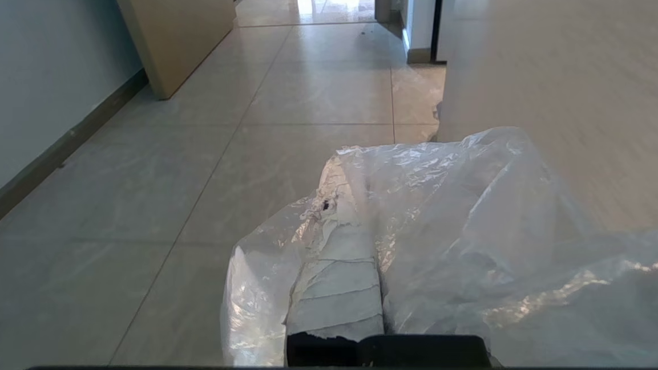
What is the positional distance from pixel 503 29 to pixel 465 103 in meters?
0.16

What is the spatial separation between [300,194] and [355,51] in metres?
1.16

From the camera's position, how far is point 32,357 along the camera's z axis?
0.79m

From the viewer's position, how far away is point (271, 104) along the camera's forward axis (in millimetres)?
1582

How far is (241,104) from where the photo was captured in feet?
5.25

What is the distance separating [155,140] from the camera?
4.673ft

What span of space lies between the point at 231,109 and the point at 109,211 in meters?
0.65

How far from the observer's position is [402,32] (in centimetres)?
201.3

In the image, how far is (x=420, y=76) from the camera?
168.8 centimetres

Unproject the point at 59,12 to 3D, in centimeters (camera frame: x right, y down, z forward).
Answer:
(-98.3, -62.8, 133.8)

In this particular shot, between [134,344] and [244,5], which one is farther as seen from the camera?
[244,5]

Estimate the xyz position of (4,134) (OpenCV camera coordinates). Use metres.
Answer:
(-1.011, -0.158, 1.149)

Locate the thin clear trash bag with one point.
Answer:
(480, 226)

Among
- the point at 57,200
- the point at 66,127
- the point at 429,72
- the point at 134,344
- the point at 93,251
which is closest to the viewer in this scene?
the point at 134,344

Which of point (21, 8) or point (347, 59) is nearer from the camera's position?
point (21, 8)

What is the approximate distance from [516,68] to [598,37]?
126 millimetres

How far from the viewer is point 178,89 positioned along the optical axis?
1752mm

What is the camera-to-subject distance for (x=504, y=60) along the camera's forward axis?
34.2cm
